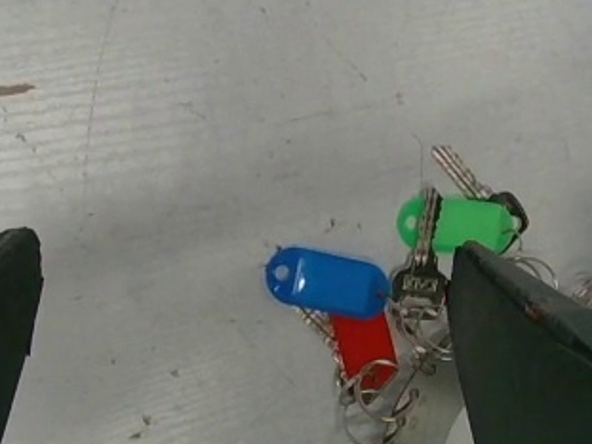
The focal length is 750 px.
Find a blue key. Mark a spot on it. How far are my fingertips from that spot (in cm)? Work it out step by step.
Where the fingertips would meet: at (241, 253), depth ≈ 14.9 cm
Blue key: at (332, 282), depth ≈ 28.3 cm
Forward = object depth − fingertip depth = 28.3 − 14.9 = 13.4 cm
Right of the fingertips ≈ 3.0 cm
Down from the fingertips ≈ 2.7 cm
Total distance = √(forward² + right² + down²) = √(13.4² + 3.0² + 2.7²) = 14.0 cm
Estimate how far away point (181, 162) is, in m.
0.279
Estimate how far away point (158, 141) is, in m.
0.278
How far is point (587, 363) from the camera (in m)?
0.085
